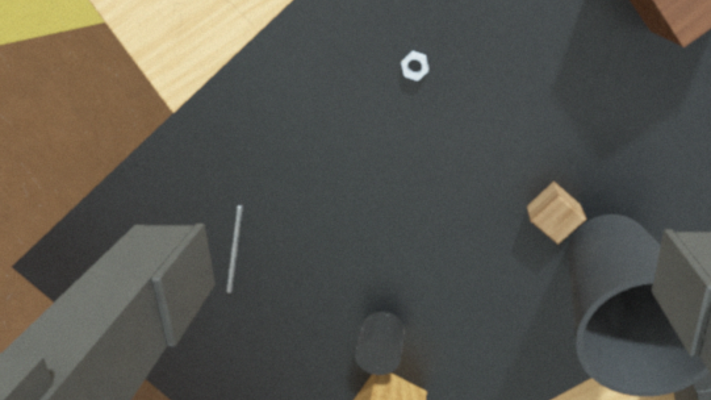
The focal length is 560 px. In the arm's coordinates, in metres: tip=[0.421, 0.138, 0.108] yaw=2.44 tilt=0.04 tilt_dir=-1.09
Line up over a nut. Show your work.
Nut: pixel (410, 73)
Going straight down, the gripper lands at: (451, 66)
Error right in the picture: about -0.021 m
Error up in the picture: about -0.002 m
Picture right, in the arm's axes = (cos(yaw), sin(yaw)) = (cos(2.44), sin(2.44)) = (-0.764, 0.645)
Picture up, in the arm's axes = (-sin(yaw), cos(yaw)) = (-0.645, -0.764)
Move = error right * picture right + error up * picture up = -0.021 * (-0.764, 0.645) + (-0.002) * (-0.645, -0.764) = (0.017, -0.012) m
Target = tip + move = (0.421, 0.138) + (0.017, -0.012) = (0.438, 0.126) m
Distance to move = sqrt(0.017^2 + (-0.012)^2) = 0.021 m
Lined up before moving (within 0.02 m)? 0.021 >= 0.02, so no
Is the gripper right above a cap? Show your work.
Cap: pixel (380, 344)
Going straight down, the gripper lands at: (451, 66)
Error right in the picture: about -0.040 m
Error up in the picture: about -0.168 m
Picture right, in the arm's axes = (cos(yaw), sin(yaw)) = (cos(2.44), sin(2.44)) = (-0.764, 0.645)
Picture up, in the arm's axes = (-sin(yaw), cos(yaw)) = (-0.645, -0.764)
Move = error right * picture right + error up * picture up = -0.040 * (-0.764, 0.645) + (-0.168) * (-0.645, -0.764) = (0.139, 0.103) m
Target = tip + move = (0.421, 0.138) + (0.139, 0.103) = (0.560, 0.241) m
Distance to move = sqrt(0.139^2 + 0.103^2) = 0.173 m
Lined up (within 0.02 m)? 0.173 >= 0.02, so no
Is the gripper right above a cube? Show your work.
Cube: pixel (556, 213)
Going straight down, the gripper lands at: (451, 66)
Error right in the picture: about 0.061 m
Error up in the picture: about -0.077 m
Picture right, in the arm's axes = (cos(yaw), sin(yaw)) = (cos(2.44), sin(2.44)) = (-0.764, 0.645)
Picture up, in the arm's axes = (-sin(yaw), cos(yaw)) = (-0.645, -0.764)
Move = error right * picture right + error up * picture up = 0.061 * (-0.764, 0.645) + (-0.077) * (-0.645, -0.764) = (0.003, 0.098) m
Target = tip + move = (0.421, 0.138) + (0.003, 0.098) = (0.424, 0.236) m
Distance to move = sqrt(0.003^2 + 0.098^2) = 0.098 m
Lined up (within 0.02 m)? 0.098 >= 0.02, so no
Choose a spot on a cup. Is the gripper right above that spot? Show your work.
Cup: pixel (628, 320)
Going straight down, the gripper lands at: (451, 66)
Error right in the picture: about 0.106 m
Error up in the picture: about -0.136 m
Picture right, in the arm's axes = (cos(yaw), sin(yaw)) = (cos(2.44), sin(2.44)) = (-0.764, 0.645)
Picture up, in the arm's axes = (-sin(yaw), cos(yaw)) = (-0.645, -0.764)
Move = error right * picture right + error up * picture up = 0.106 * (-0.764, 0.645) + (-0.136) * (-0.645, -0.764) = (0.007, 0.172) m
Target = tip + move = (0.421, 0.138) + (0.007, 0.172) = (0.428, 0.310) m
Distance to move = sqrt(0.007^2 + 0.172^2) = 0.172 m
Lined up (within 0.02 m)? 0.172 >= 0.02, so no
